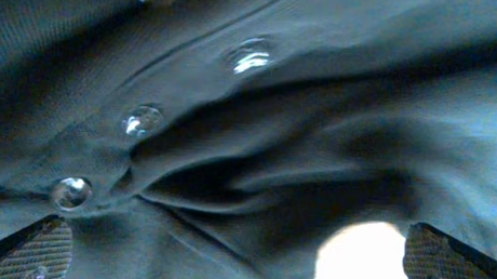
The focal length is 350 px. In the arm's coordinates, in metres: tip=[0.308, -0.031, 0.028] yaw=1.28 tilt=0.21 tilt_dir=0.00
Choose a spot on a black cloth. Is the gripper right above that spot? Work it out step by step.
Black cloth: pixel (405, 122)
Where the gripper would land: (230, 141)
Offset right in the picture ≈ 0.062 m
Offset up in the picture ≈ 0.005 m
Picture right, in the arm's axes = (cos(yaw), sin(yaw)) = (cos(1.28), sin(1.28)) = (0.287, 0.958)
Picture up, in the arm's axes = (-sin(yaw), cos(yaw)) = (-0.958, 0.287)
Move = offset right · picture right + offset up · picture up = 0.062 · (0.287, 0.958) + 0.005 · (-0.958, 0.287) = (0.013, 0.061) m
New position = tip + move = (0.308, -0.031) + (0.013, 0.061) = (0.321, 0.030) m
Distance to move = √(0.013² + 0.061²) = 0.062 m
Lined up (within 0.02 m)? 0.062 ≥ 0.02, so no
